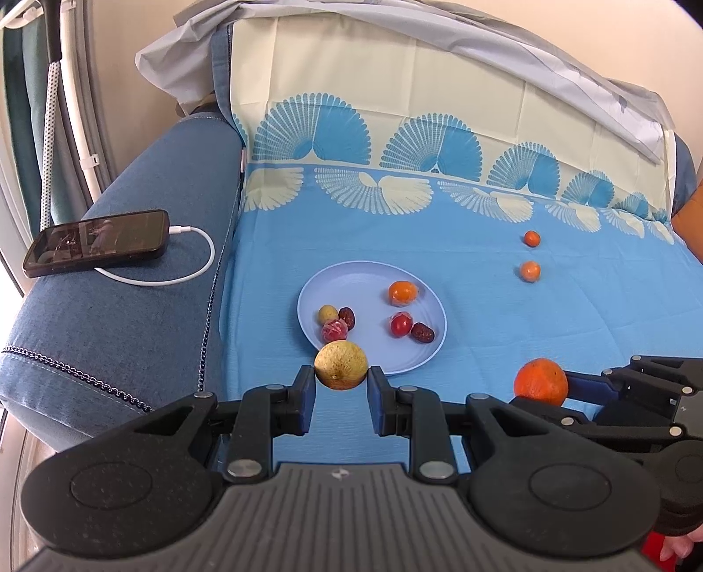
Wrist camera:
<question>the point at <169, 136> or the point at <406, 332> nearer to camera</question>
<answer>the point at <406, 332></answer>
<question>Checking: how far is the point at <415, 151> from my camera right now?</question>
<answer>71.4 cm</answer>
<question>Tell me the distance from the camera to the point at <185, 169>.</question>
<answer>42.3 cm</answer>
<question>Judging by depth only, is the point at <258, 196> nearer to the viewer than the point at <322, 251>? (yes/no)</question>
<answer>no</answer>
